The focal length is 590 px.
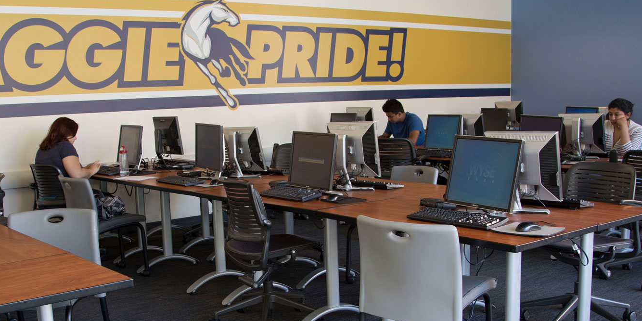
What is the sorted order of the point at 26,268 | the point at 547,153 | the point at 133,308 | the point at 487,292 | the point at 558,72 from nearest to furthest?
the point at 26,268 < the point at 487,292 < the point at 547,153 < the point at 133,308 < the point at 558,72

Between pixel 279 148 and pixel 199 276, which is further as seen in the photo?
pixel 279 148

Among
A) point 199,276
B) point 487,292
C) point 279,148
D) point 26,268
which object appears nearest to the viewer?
point 26,268

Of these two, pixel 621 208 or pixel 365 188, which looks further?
pixel 365 188

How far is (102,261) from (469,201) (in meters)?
3.45

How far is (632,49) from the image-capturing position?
8687 millimetres

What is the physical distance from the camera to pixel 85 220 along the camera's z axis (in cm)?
302

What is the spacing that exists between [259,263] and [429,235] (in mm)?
1326

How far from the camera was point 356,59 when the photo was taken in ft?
26.8

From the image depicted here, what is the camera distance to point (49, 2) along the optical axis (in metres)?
5.68

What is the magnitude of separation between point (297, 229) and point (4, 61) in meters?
3.32

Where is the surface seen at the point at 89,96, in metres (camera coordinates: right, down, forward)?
(-2.39, -0.66, 5.99)

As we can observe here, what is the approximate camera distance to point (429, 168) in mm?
4379

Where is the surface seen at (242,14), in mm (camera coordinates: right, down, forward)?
(-929, -1733, 6958)

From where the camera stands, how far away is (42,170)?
4.84 m

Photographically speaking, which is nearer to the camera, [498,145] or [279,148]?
[498,145]

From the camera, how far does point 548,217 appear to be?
2.89m

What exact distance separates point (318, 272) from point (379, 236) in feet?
6.42

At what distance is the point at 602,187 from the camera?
3.75 metres

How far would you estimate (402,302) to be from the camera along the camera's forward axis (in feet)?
7.96

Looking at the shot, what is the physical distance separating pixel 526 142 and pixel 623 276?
1.92 m

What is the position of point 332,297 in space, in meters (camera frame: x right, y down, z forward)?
(0.07, 0.82, 3.50)

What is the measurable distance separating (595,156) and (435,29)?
3735 millimetres
